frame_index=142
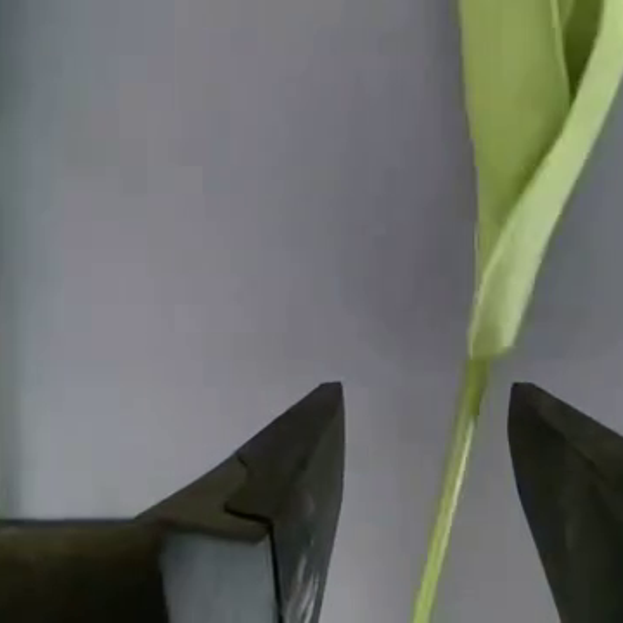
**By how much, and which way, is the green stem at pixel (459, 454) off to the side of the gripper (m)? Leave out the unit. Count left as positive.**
-0.009

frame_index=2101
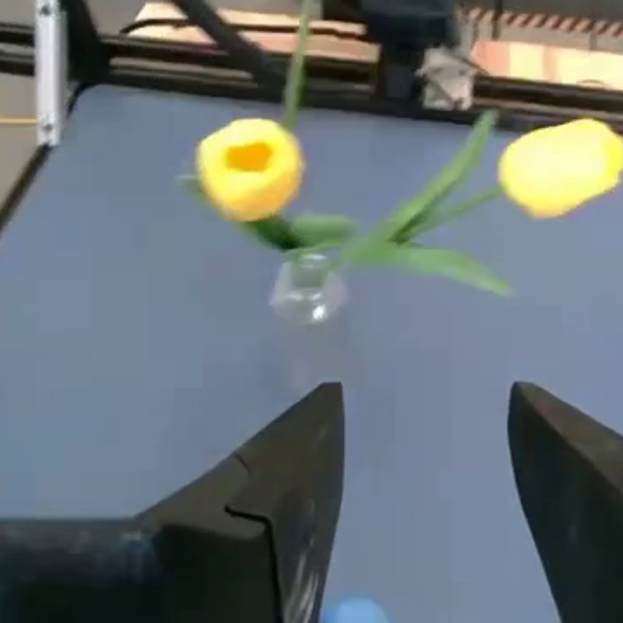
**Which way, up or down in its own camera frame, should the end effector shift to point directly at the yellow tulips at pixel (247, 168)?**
up

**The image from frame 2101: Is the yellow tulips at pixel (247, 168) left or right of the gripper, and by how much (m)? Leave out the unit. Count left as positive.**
0.053

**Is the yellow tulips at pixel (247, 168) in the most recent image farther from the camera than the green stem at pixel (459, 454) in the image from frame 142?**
Yes

